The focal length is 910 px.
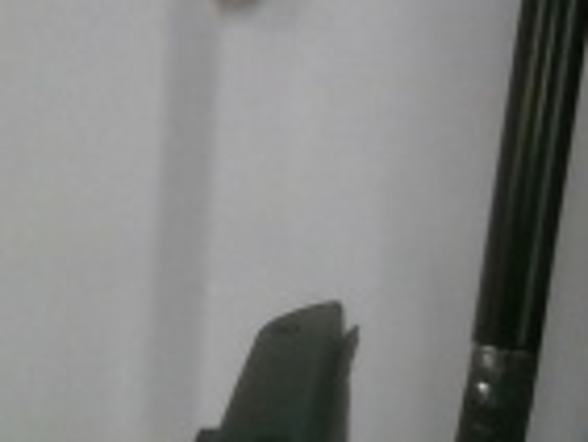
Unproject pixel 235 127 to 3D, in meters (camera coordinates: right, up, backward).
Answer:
(-0.010, 0.016, -0.167)

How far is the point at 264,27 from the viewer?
17.0 centimetres

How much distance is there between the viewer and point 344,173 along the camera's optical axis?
0.545ft

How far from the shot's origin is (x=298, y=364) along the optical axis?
0.091 metres

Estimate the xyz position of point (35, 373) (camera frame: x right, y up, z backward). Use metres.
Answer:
(-0.045, -0.027, -0.160)

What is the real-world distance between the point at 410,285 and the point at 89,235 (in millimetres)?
58

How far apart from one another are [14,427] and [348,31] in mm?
92

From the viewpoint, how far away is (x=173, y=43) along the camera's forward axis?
169 millimetres

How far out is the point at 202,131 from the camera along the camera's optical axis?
0.167 metres

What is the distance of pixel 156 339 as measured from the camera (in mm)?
161

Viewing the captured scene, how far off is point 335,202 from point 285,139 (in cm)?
1.4

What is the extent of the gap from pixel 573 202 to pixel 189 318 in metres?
0.074

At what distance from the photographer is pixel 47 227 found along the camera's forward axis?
16.4 cm

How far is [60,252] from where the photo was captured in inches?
6.43

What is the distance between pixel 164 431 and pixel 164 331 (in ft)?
0.058

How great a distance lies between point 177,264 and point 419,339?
1.78 inches

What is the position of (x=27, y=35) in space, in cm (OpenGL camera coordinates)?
(-4.7, 3.2, -16.9)

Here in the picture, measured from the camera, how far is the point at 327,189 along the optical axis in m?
0.166
